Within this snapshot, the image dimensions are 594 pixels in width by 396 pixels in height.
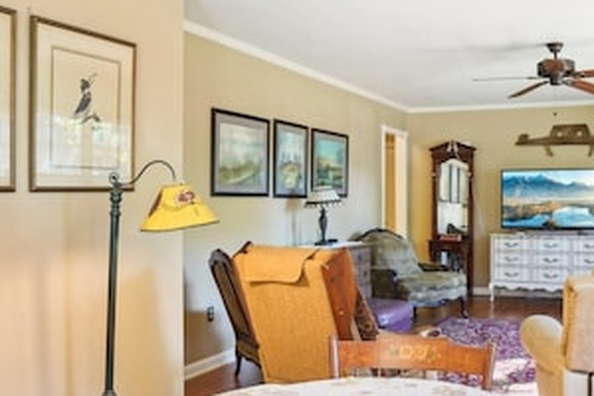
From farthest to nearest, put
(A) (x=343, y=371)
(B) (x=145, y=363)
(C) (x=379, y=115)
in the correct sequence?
1. (C) (x=379, y=115)
2. (B) (x=145, y=363)
3. (A) (x=343, y=371)

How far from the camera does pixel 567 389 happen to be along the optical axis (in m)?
2.97

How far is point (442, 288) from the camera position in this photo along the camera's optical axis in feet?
21.1

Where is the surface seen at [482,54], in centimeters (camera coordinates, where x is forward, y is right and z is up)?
(554, 153, 118)

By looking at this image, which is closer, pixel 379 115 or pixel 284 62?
pixel 284 62

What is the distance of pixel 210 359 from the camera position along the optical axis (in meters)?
5.14

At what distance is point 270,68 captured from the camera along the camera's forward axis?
19.2 feet

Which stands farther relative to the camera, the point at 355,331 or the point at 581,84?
the point at 581,84

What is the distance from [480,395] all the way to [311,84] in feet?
16.8

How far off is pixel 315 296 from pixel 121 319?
0.93 metres

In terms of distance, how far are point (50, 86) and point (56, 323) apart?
99 centimetres

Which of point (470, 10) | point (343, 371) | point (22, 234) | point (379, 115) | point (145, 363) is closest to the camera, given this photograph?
point (343, 371)

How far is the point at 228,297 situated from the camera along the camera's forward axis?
4.37 meters

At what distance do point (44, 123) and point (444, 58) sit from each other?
3.69 m

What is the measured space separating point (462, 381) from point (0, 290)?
2.56 metres

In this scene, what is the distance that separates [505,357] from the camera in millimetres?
5118

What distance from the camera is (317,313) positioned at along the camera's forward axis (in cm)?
358

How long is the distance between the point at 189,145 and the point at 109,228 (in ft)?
5.60

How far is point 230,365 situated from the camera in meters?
5.25

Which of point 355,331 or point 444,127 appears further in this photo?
point 444,127

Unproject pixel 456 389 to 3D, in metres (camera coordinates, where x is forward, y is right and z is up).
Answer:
(1.73, 0.41, -0.49)

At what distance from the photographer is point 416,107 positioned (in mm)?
8907

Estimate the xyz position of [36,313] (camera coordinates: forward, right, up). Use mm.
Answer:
(2953, -1043, -472)
